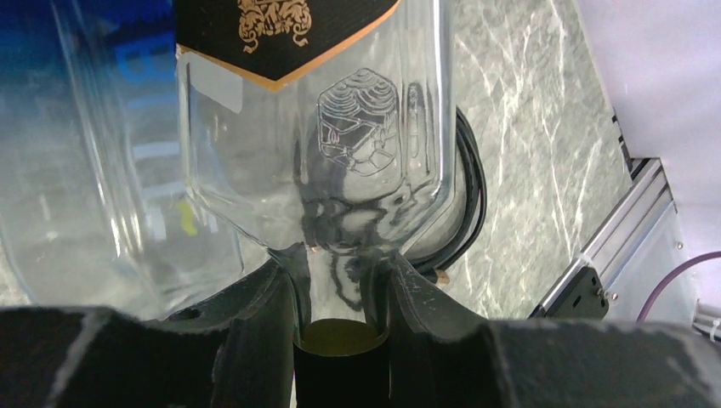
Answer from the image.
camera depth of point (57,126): 177 millimetres
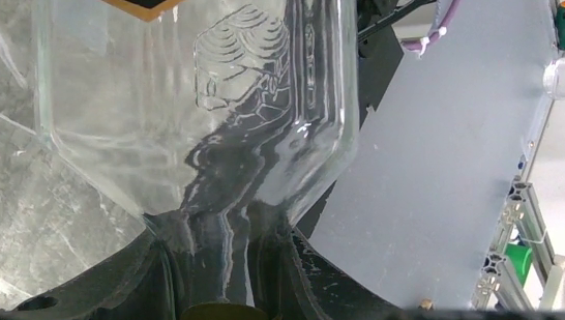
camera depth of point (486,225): 641 millimetres
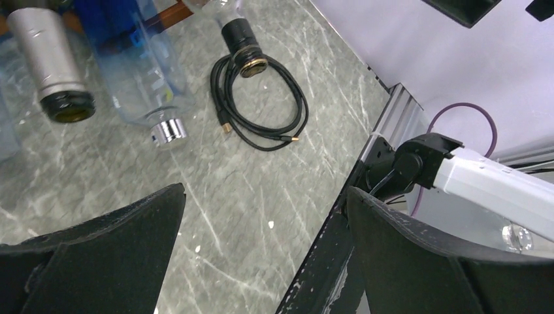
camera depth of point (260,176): 410 millimetres
